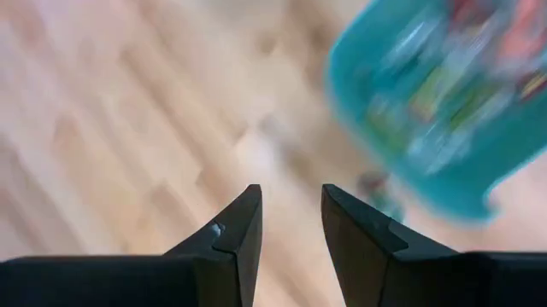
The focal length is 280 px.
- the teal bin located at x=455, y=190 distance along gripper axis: 9.3 cm
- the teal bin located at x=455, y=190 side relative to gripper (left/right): Right
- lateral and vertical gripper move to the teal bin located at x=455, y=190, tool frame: Right 13.0 cm, then down 4.6 cm
